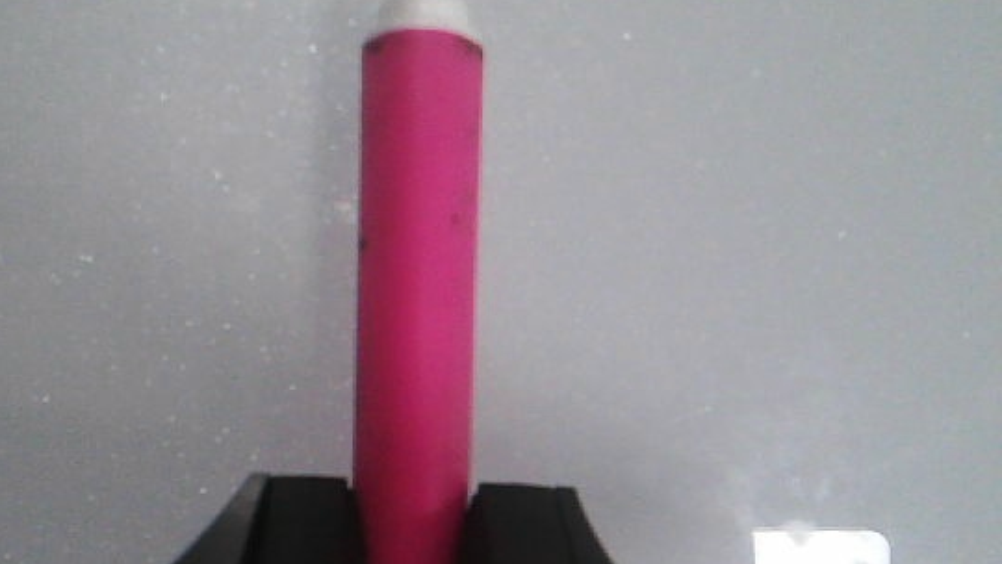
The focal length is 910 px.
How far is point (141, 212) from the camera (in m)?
0.126
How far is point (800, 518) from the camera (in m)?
0.140
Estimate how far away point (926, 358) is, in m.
0.139
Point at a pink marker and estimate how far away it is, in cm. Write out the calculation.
Location: (422, 60)
Edge pixels: (356, 383), (471, 385)
Size in the image = sqrt((471 - 356)^2 + (385 - 383)^2) = 115 px
Physical size ≈ 1.4 cm
Depth = focal length * physical size / size in the image = 910 * 1.4 / 115 = 11.1 cm
